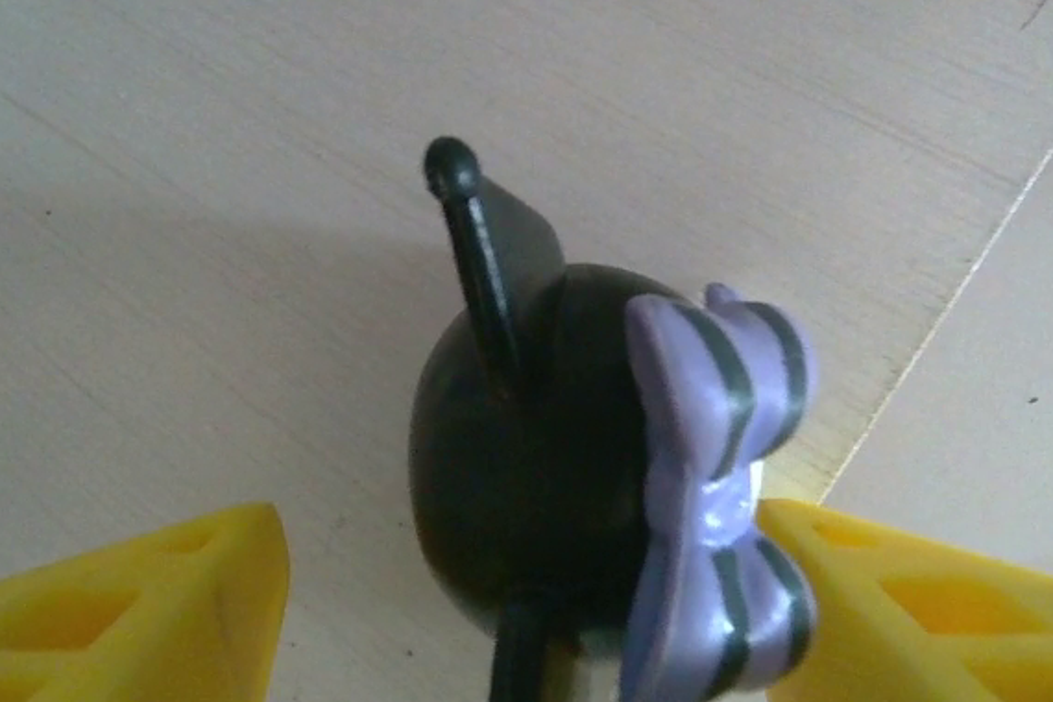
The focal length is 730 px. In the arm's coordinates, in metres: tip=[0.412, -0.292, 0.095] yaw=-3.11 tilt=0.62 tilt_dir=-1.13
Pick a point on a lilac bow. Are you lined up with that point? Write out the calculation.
Lilac bow: at (723, 614)
Spot straight below the gripper: (511, 540)
Error right in the picture: about 0.026 m
Error up in the picture: about 0.004 m
Picture right, in the arm's axes = (cos(yaw), sin(yaw)) = (cos(-3.11), sin(-3.11)) = (-1.000, -0.032)
Picture up, in the arm's axes = (-sin(yaw), cos(yaw)) = (0.032, -1.000)
Move = error right * picture right + error up * picture up = 0.026 * (-1.000, -0.032) + 0.004 * (0.032, -1.000) = (-0.026, -0.005) m
New position = tip + move = (0.412, -0.292) + (-0.026, -0.005) = (0.386, -0.297) m
Distance to move = sqrt((-0.026)^2 + (-0.005)^2) = 0.026 m
Lined up (within 0.02 m)? 0.026 >= 0.02, so no
